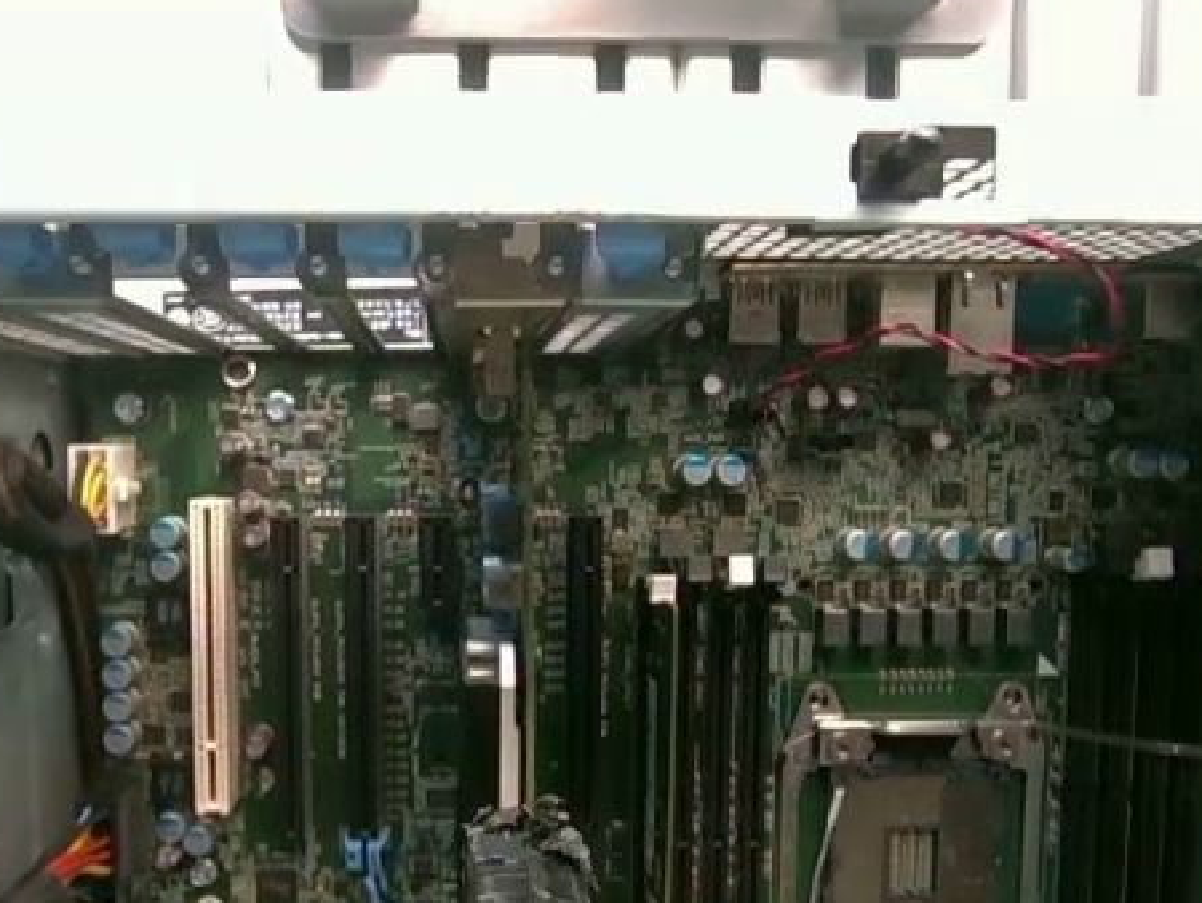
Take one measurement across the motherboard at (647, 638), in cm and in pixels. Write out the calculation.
Physical size ≈ 27.6 cm
Edge pixels: (103, 624), (1075, 650)
Apparent size = √((1075 − 103)² + (650 − 624)²) = 972 px
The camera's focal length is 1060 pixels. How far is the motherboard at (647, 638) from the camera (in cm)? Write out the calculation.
Depth = focal length × physical size ÷ apparent size = 1060 × 27.6 ÷ 972 = 30.1 cm
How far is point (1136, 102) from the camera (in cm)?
14.0
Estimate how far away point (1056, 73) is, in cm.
30.3
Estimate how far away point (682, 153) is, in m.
0.14
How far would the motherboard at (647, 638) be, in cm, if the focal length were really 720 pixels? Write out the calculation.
Depth = focal length × physical size ÷ apparent size = 720 × 27.6 ÷ 972 = 20.4 cm
